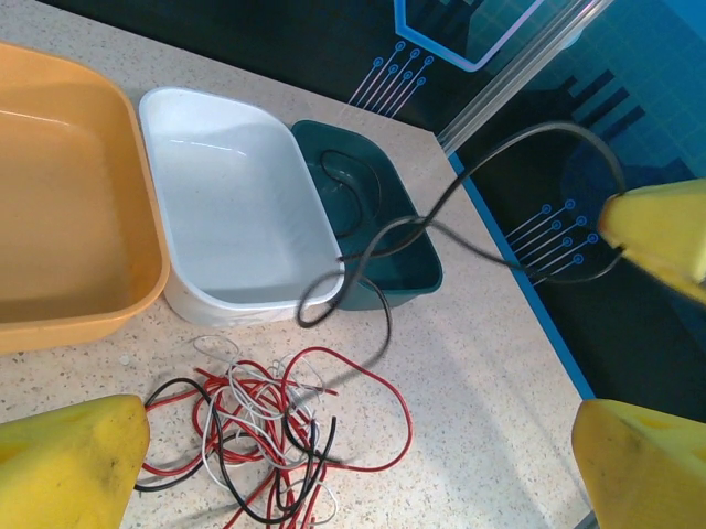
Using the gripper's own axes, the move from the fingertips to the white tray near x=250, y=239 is 11.4 cm to the left, 10.9 cm down and 34.2 cm forward.
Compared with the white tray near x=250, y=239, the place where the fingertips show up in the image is lower.
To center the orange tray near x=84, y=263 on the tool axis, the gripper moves 21.8 cm to the left and 8.0 cm down.
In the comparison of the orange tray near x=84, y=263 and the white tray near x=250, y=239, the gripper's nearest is the orange tray.
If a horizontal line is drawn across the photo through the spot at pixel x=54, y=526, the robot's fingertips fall above it.
